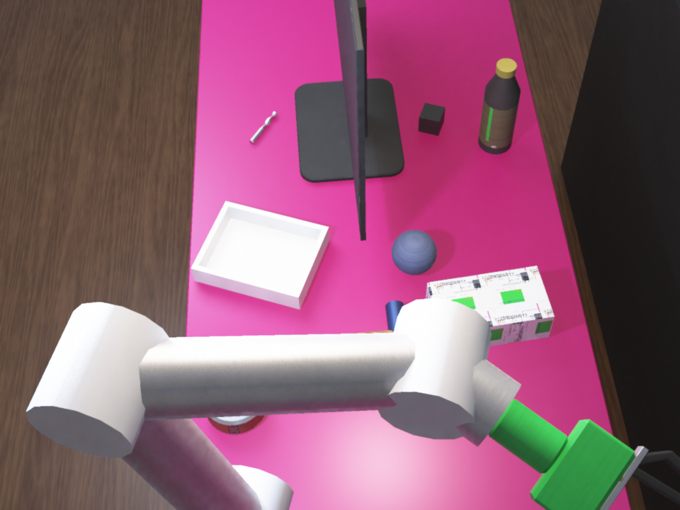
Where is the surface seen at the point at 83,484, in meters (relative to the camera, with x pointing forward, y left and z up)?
(1.949, 0.530, -0.476)

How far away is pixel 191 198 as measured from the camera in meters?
2.38

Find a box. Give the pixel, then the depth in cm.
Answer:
(503,302), 130.3 cm

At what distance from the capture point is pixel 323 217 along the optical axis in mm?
1471

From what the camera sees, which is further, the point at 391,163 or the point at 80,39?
the point at 80,39

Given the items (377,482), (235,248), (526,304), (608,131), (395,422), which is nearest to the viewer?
(395,422)

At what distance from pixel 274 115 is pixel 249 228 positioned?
0.773ft

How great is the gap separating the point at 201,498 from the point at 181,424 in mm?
95

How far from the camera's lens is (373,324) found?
4.445 feet

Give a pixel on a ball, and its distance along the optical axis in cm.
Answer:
[414, 252], 135.3 cm

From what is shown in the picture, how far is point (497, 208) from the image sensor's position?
147.1cm

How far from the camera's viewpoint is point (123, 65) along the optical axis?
2.67 m

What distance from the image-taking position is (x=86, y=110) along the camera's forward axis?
2.58m

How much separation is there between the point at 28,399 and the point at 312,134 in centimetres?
96.4

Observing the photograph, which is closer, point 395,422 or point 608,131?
point 395,422

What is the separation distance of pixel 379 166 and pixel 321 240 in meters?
0.19

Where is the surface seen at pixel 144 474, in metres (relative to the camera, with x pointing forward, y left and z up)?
(0.841, 0.174, -0.196)

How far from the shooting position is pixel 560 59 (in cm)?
263.6

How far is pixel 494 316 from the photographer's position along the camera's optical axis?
4.233 ft
